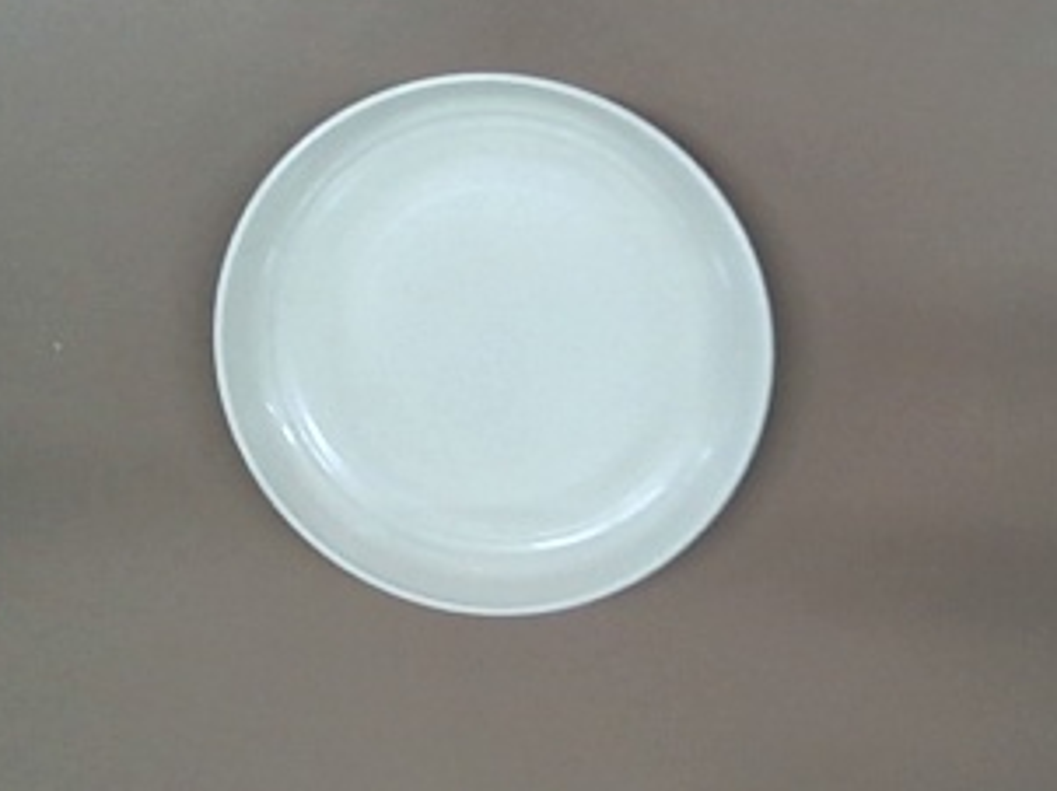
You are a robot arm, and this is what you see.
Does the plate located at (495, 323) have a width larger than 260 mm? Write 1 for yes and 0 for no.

0

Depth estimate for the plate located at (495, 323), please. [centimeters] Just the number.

50.2

